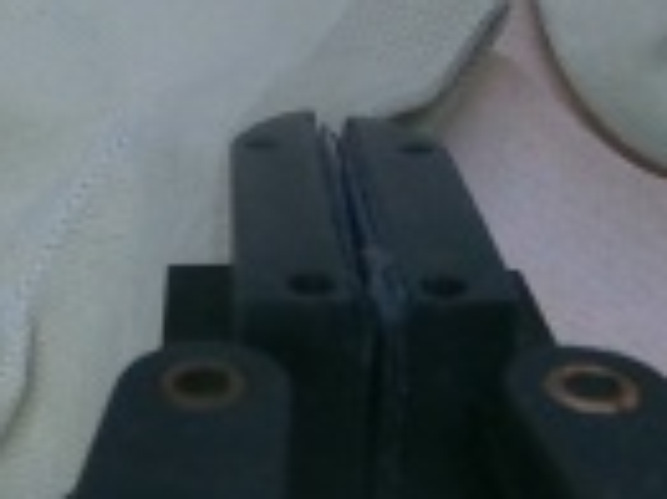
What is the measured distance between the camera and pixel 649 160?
14.3 cm

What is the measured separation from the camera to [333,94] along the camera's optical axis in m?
0.138

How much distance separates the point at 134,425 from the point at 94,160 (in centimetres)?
7.8

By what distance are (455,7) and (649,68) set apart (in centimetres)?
2.6

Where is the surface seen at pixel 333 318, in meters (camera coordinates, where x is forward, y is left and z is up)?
(0.078, 0.000, -0.005)

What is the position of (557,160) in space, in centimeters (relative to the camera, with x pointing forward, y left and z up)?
(14.5, -2.8, 1.2)

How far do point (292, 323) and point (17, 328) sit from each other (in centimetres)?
5.9

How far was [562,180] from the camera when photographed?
0.144 m

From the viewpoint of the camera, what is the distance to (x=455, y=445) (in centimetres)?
8.0

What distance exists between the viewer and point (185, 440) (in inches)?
2.63

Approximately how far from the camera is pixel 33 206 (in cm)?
13.6

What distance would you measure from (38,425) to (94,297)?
0.016 meters

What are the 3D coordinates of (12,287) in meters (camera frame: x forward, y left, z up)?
(0.129, 0.038, -0.004)

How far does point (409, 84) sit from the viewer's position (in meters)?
0.134

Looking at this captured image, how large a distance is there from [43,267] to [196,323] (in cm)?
5.4

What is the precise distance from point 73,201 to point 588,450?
85 mm

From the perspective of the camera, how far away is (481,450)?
0.079m

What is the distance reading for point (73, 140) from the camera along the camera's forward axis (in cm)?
14.2
